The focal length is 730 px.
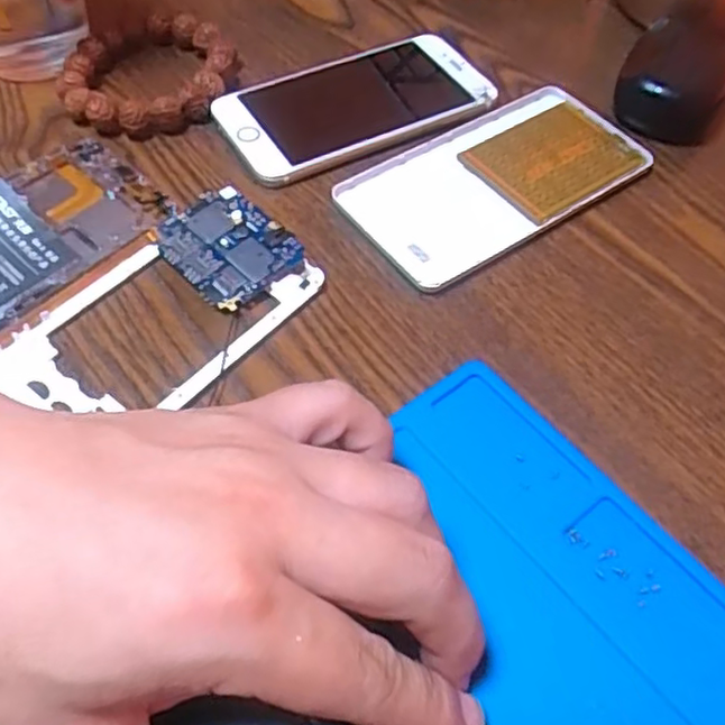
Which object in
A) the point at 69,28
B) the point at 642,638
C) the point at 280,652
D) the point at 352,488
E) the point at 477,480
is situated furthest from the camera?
the point at 69,28

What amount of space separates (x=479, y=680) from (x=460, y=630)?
1.58 inches

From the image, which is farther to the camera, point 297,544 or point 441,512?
point 441,512

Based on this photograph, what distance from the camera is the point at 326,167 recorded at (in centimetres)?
33.9

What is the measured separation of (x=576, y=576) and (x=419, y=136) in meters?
0.217

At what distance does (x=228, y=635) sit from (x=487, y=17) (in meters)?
0.407

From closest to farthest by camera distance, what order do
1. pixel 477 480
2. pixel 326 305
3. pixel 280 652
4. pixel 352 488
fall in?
1. pixel 280 652
2. pixel 352 488
3. pixel 477 480
4. pixel 326 305

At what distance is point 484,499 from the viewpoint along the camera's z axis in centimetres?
25.2

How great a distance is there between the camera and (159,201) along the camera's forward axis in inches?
12.58

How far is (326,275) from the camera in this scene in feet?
0.991

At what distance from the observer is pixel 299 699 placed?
0.540ft

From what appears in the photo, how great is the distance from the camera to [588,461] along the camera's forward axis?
0.263 m

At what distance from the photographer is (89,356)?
0.279m

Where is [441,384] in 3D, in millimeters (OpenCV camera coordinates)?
(30, 8, 275)

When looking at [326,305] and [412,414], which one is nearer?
[412,414]

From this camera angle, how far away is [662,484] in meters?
0.259

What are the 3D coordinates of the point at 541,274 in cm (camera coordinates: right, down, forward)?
(7.6, -3.8, 31.2)

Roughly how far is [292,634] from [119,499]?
0.165 feet

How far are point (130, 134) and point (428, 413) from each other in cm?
20.0

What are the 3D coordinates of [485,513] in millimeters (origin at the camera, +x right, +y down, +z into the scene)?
(42, 52, 250)

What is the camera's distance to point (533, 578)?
9.40 inches

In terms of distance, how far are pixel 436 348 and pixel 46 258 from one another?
16.3cm

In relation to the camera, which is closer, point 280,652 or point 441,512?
point 280,652
